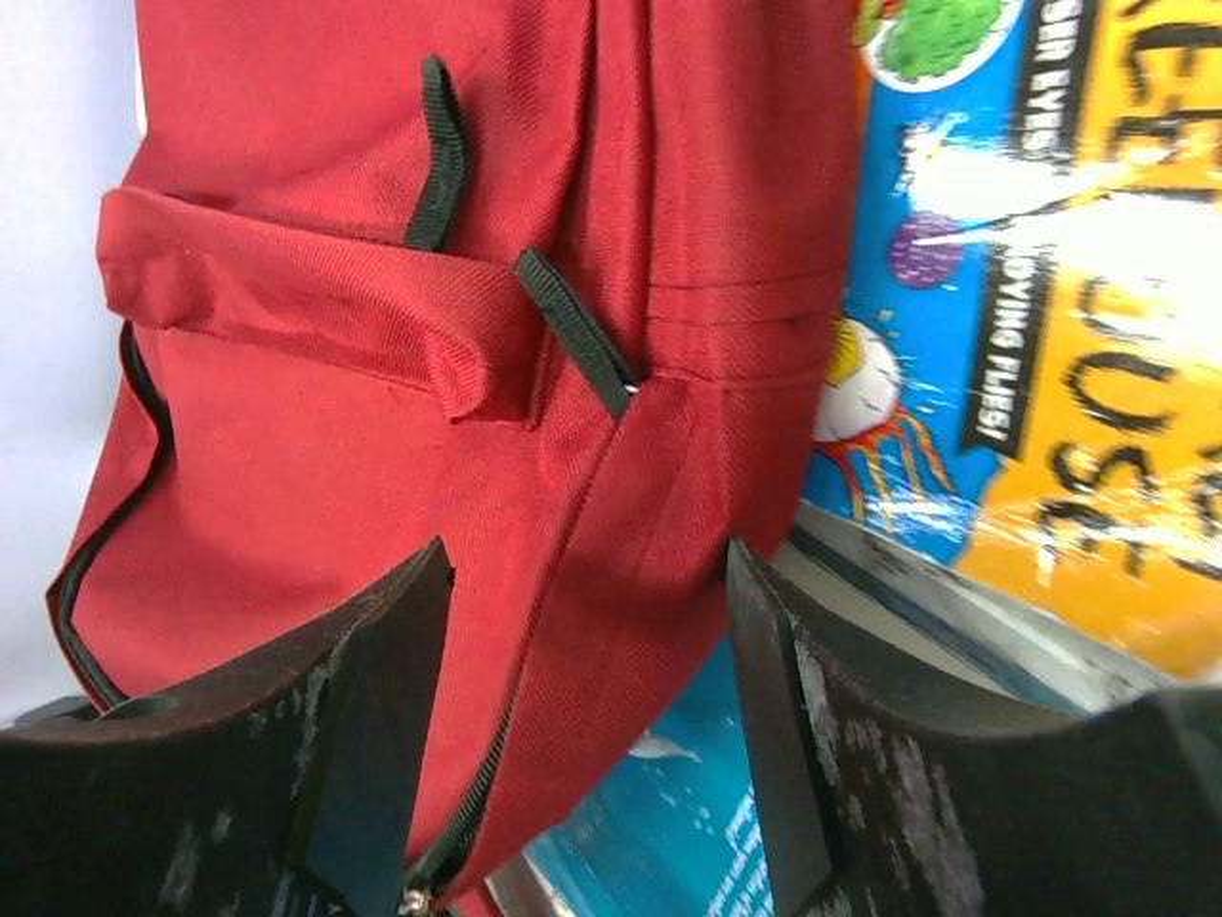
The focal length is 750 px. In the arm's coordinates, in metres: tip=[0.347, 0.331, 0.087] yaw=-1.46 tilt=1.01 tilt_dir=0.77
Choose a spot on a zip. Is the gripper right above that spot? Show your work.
Zip: at (79, 658)
Where the gripper would land: (614, 553)
Offset right in the picture ≈ -0.265 m
Offset up in the picture ≈ -0.083 m
Picture right, in the arm's axes = (cos(yaw), sin(yaw)) = (cos(-1.46), sin(-1.46)) = (0.111, -0.994)
Picture up, in the arm's axes = (-sin(yaw), cos(yaw)) = (0.994, 0.111)
Move = offset right * picture right + offset up * picture up = -0.265 * (0.111, -0.994) + (-0.083) * (0.994, 0.111) = (-0.112, 0.254) m
Goal = tip + move = (0.347, 0.331) + (-0.112, 0.254) = (0.235, 0.585) m
Length of the move = sqrt((-0.112)^2 + 0.254^2) = 0.278 m
Lined up (within 0.02 m)? 0.278 >= 0.02, so no
